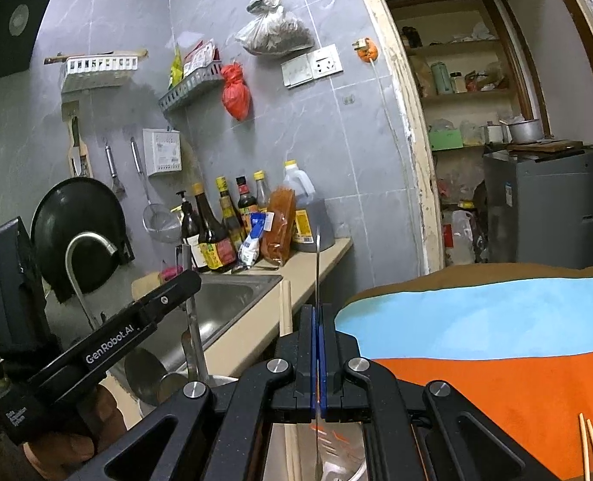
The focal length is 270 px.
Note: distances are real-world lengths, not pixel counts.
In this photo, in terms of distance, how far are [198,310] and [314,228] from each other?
41.8 centimetres

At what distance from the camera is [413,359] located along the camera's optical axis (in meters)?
0.26

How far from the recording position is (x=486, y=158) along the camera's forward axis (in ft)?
3.48

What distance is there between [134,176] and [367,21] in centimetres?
81.4

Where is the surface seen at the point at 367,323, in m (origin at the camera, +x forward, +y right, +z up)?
(0.353, 0.099, -0.117)

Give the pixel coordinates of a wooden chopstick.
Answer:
(285, 310)

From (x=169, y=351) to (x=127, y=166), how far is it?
573 mm

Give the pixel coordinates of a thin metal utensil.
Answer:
[317, 264]

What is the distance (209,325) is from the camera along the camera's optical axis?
73.2cm

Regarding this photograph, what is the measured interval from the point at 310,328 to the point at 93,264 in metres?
0.73

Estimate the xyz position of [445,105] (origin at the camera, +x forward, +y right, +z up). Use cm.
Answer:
(150.4, 104.9, 97.6)

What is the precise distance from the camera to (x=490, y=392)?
177mm

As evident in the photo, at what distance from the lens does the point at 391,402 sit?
0.191ft

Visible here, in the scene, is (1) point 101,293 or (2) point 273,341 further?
(1) point 101,293

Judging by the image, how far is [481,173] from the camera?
1505 mm

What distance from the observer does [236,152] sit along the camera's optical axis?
0.83 metres

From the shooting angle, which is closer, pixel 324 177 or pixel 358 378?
pixel 358 378

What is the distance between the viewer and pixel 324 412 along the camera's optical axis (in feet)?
0.22

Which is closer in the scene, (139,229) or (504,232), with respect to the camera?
(139,229)
